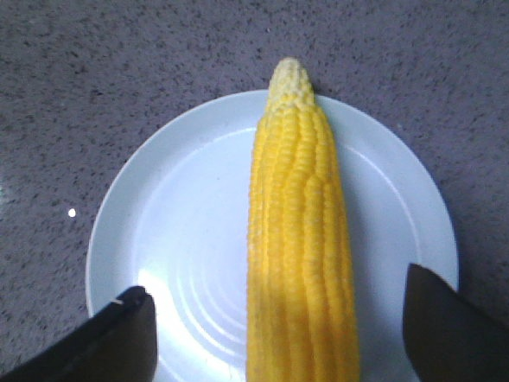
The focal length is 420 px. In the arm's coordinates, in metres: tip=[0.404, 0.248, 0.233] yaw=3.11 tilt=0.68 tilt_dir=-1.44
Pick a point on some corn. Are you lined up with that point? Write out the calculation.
Corn: at (302, 371)
Spot straight below the gripper: (305, 321)
Offset right in the picture ≈ -0.002 m
Offset up in the picture ≈ -0.020 m
Picture right, in the arm's axes = (cos(yaw), sin(yaw)) = (cos(3.11), sin(3.11)) = (-1.000, 0.032)
Picture up, in the arm's axes = (-sin(yaw), cos(yaw)) = (-0.032, -1.000)
Move = offset right · picture right + offset up · picture up = -0.002 · (-1.000, 0.032) + (-0.020) · (-0.032, -1.000) = (0.003, 0.020) m
Target = tip + move = (0.404, 0.248) + (0.003, 0.020) = (0.407, 0.268) m
Length of the move = √(0.003² + 0.020²) = 0.02022 m
Lined up (within 0.02 m)? 0.02022 ≥ 0.02, so no
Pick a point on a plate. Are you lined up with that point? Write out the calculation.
Plate: at (171, 222)
Spot straight below the gripper: (305, 321)
Offset right in the picture ≈ -0.077 m
Offset up in the picture ≈ 0.056 m
Picture right, in the arm's axes = (cos(yaw), sin(yaw)) = (cos(3.11), sin(3.11)) = (-1.000, 0.032)
Picture up, in the arm's axes = (-sin(yaw), cos(yaw)) = (-0.032, -1.000)
Move = offset right · picture right + offset up · picture up = -0.077 · (-1.000, 0.032) + 0.056 · (-0.032, -1.000) = (0.075, -0.058) m
Target = tip + move = (0.404, 0.248) + (0.075, -0.058) = (0.479, 0.190) m
Length of the move = √(0.075² + (-0.058)²) = 0.095 m
Lined up (within 0.02 m)? 0.095 ≥ 0.02, so no
